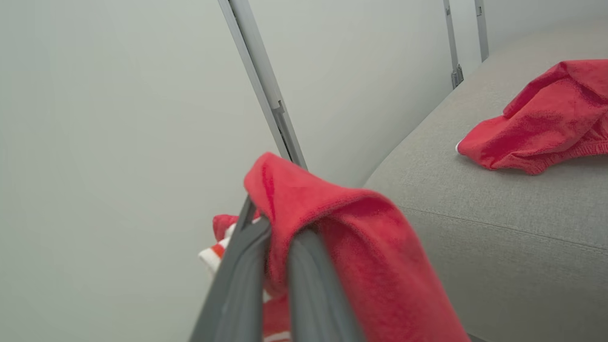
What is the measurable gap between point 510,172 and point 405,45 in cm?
85.3

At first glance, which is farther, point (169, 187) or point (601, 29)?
point (601, 29)

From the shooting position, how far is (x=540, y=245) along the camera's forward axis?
369mm

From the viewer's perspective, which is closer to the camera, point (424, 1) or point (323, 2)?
point (323, 2)

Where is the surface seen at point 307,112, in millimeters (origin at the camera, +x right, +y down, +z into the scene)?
(9, -163, 820)

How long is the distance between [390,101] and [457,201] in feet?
2.377

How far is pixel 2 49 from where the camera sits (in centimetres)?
37.0

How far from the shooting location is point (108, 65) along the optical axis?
1.541 feet

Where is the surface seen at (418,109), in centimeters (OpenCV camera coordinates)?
(47.8, -26.1, 126.4)

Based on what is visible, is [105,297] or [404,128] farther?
[404,128]

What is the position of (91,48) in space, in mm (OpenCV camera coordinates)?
(-351, -204, 449)

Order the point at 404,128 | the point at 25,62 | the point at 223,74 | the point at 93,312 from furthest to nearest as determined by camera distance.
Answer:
the point at 404,128, the point at 223,74, the point at 93,312, the point at 25,62

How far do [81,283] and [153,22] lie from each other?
482 millimetres

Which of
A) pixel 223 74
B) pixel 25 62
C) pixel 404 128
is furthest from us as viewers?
pixel 404 128

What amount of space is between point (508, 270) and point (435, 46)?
3.871 ft

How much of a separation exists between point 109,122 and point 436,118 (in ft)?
2.223

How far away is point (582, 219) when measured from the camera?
13.92 inches

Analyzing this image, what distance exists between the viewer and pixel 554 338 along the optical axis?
15.27 inches

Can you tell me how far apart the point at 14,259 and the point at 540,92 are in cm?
79.5

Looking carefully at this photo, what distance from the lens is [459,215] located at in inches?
17.41

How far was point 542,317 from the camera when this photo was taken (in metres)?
0.387

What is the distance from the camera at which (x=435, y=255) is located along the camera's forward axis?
46.6 centimetres

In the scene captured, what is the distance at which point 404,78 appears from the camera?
3.808ft
